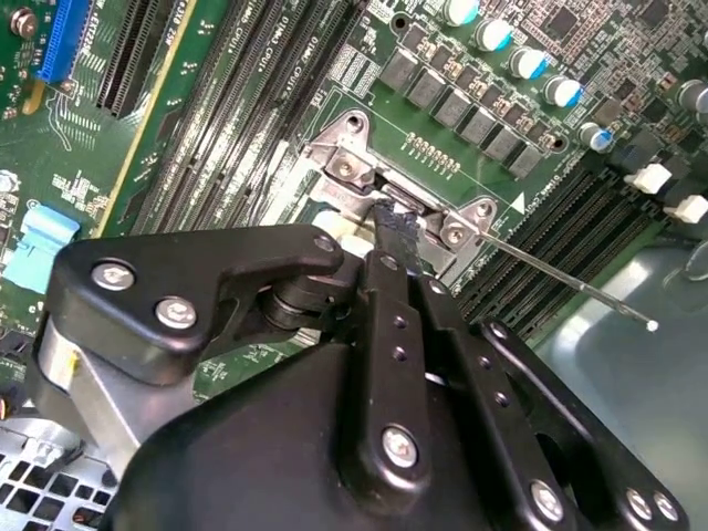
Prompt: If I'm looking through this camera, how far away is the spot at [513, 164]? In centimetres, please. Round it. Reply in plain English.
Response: Somewhere near 14 cm.

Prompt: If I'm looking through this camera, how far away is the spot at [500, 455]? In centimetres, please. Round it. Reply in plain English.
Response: Somewhere near 7 cm.

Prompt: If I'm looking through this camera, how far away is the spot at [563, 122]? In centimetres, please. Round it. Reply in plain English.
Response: Somewhere near 14 cm.

